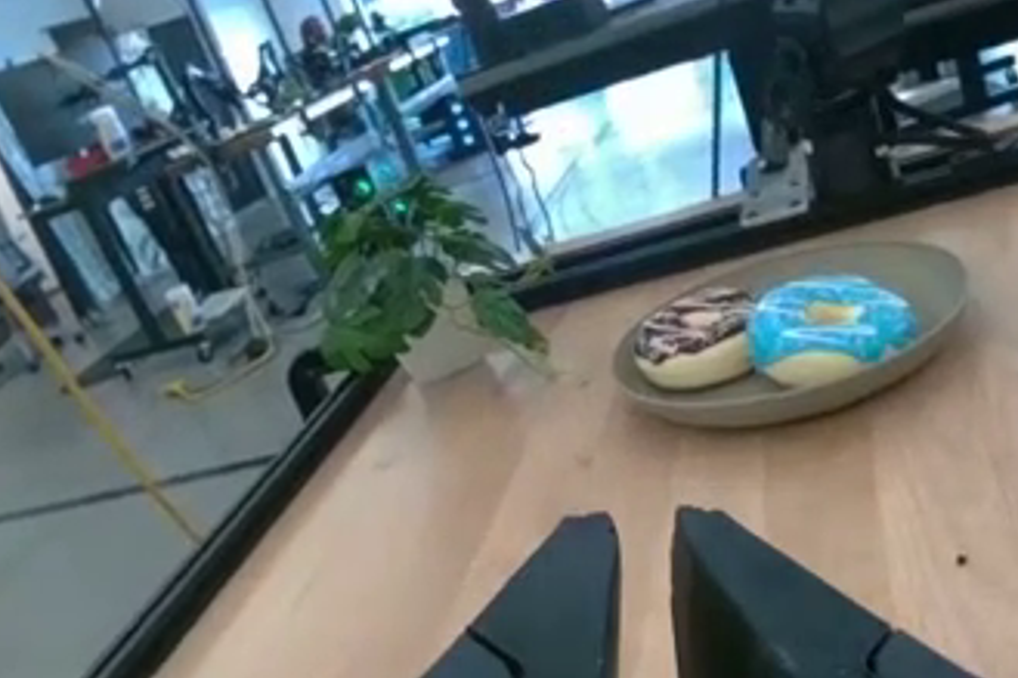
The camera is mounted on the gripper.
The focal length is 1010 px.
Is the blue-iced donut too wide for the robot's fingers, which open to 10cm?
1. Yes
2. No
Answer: 2.
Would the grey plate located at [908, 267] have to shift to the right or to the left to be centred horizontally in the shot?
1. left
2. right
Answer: 1.
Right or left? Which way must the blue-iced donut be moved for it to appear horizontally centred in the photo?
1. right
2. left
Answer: 2.
